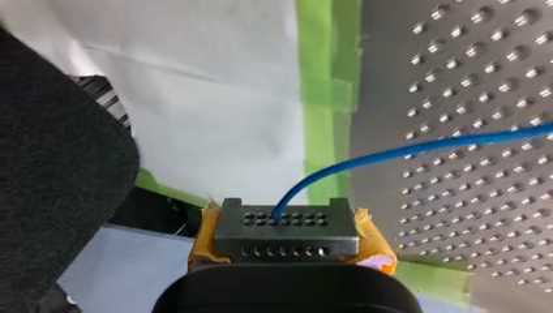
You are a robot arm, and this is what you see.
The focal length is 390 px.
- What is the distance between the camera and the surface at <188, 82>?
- 0.364 metres.
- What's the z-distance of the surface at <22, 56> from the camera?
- 0.438 metres.
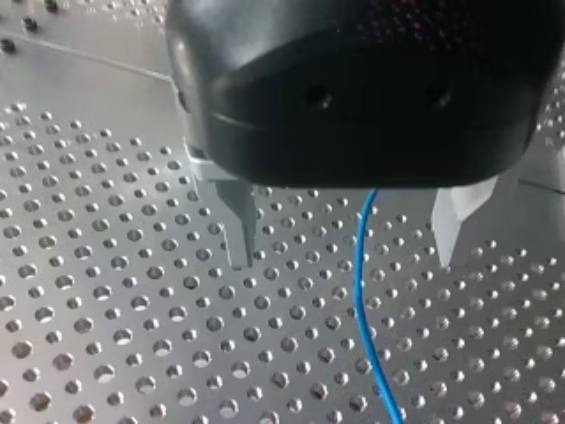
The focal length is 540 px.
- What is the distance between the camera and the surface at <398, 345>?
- 0.286 metres.
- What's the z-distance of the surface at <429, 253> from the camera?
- 0.332 metres.
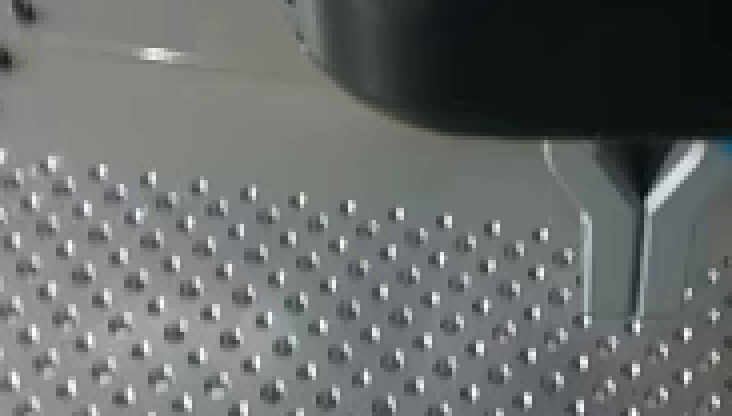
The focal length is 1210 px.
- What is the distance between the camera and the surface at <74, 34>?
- 0.561 metres.
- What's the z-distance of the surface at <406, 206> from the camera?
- 0.501 metres.
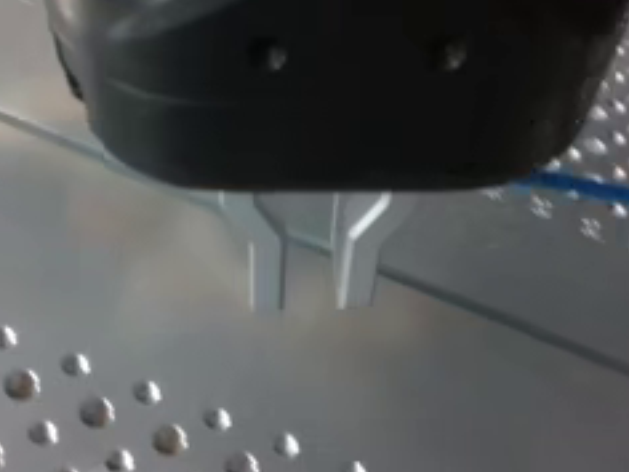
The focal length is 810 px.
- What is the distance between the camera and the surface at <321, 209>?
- 0.265 metres.
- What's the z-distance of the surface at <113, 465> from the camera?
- 0.196 metres.
